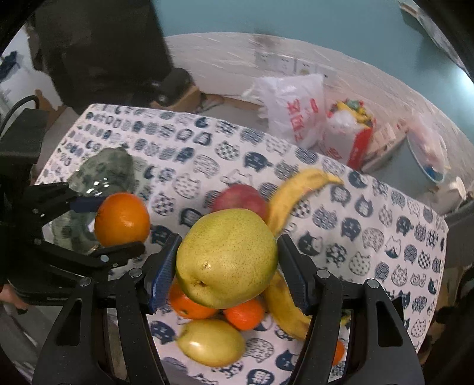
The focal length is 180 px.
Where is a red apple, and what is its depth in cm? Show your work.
Pixel: (237, 195)
Opposite edges: (217, 196), (267, 205)
Size in the image = √((267 − 217)² + (205 − 196)²) = 51 px
Real size ≈ 6.5 cm
Depth = focal length × real size ÷ size in the image = 180 × 6.5 ÷ 51 = 22.9 cm
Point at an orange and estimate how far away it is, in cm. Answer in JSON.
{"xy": [122, 218], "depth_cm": 14.9}
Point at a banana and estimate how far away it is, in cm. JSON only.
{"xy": [310, 179], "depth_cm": 24.9}
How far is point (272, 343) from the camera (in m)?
0.184
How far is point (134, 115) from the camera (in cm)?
40.1
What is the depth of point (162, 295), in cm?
7.3
